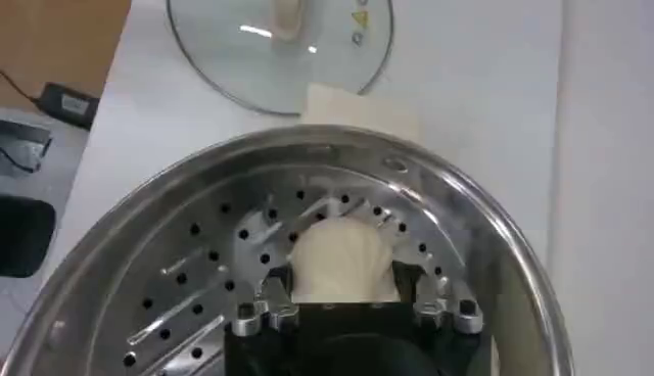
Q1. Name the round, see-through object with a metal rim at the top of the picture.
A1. A glass lid

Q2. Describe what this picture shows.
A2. A black gripper holds a pale, rounded, bun-like item over a shiny metal steamer with holes in its base, with a glass lid lying on the white table behind it.

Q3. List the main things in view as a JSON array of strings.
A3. ["metal steamer basket", "glass lid", "black gripper", "pale bun-like item", "white table", "black power adapter"]

Q4. Compared with the surface at (562,122), is the lid at pixel (275,51) farther from the camera? Answer yes or no.
A4. No.

Q5. Give me the direct distance from the lid at pixel (275,51) to the holed tray at pixel (205,276). In millimetres, please. Spell it out.
A5. Two hundred ninety-one millimetres.

Q6. How far away from the viewer does the holed tray at pixel (205,276) sit (millimetres)? Spell it out.
A6. Two hundred twenty-seven millimetres.

Q7. Tell me how far into the scene the surface at (71,158) sits, measured from the camera. In millimetres, please. Spell it out.
A7. Eight hundred nine millimetres.

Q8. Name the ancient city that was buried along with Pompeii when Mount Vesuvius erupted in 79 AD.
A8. Herculaneum

